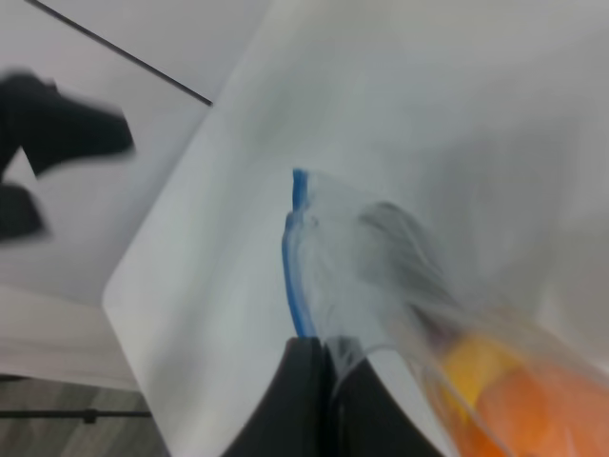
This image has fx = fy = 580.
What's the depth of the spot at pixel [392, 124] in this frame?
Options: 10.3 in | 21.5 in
21.5 in
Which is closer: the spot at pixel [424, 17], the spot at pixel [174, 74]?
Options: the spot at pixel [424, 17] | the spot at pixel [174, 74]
the spot at pixel [424, 17]
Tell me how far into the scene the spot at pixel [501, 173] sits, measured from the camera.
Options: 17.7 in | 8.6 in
17.7 in
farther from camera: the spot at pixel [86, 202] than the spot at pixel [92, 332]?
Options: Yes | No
No
